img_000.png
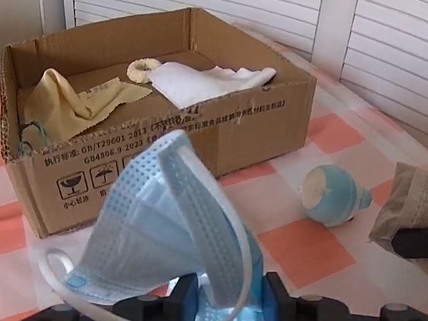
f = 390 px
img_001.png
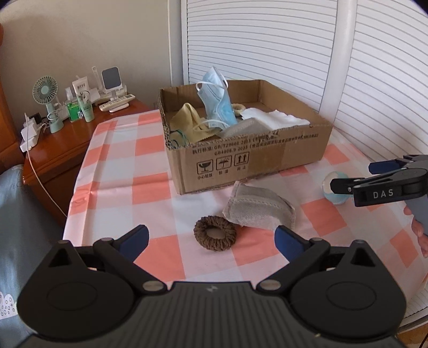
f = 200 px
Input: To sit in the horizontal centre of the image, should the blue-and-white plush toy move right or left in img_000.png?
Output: left
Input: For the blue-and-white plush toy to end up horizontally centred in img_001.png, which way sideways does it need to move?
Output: left
